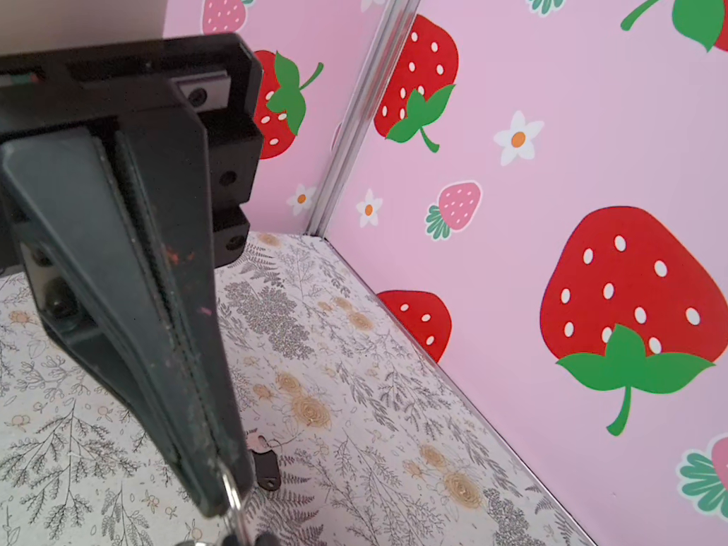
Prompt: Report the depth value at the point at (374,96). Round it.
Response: I'd say 0.85 meters.

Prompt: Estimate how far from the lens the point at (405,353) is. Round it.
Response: Depth: 0.70 meters.

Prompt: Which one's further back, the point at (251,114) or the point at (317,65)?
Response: Probably the point at (317,65).

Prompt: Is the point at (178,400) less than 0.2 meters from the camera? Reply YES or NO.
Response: YES

